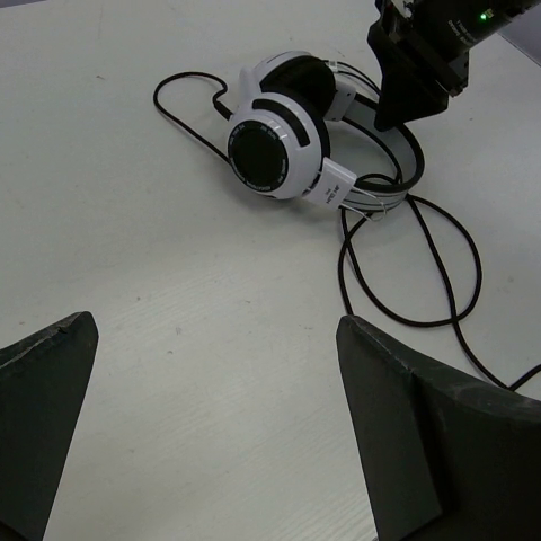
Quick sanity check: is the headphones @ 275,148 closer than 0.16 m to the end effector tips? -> No.
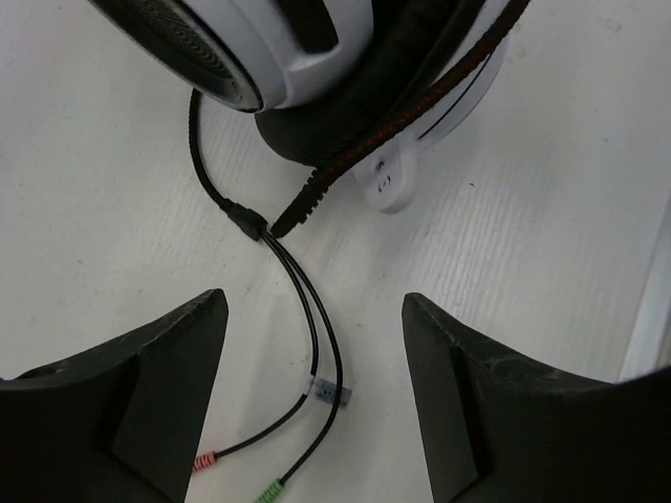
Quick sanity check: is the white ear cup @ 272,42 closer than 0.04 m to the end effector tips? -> No.
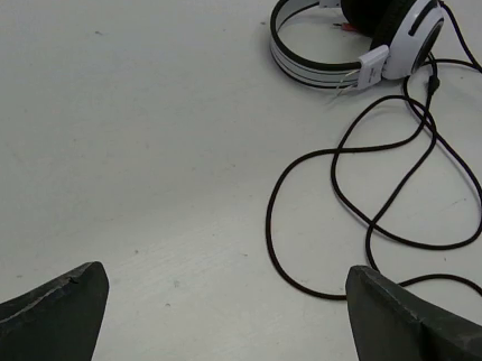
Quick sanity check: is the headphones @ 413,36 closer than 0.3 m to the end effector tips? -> No.
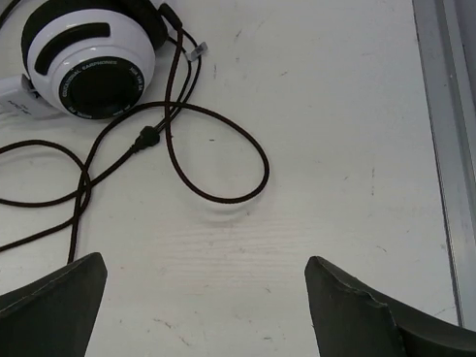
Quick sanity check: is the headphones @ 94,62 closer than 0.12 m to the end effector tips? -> No.
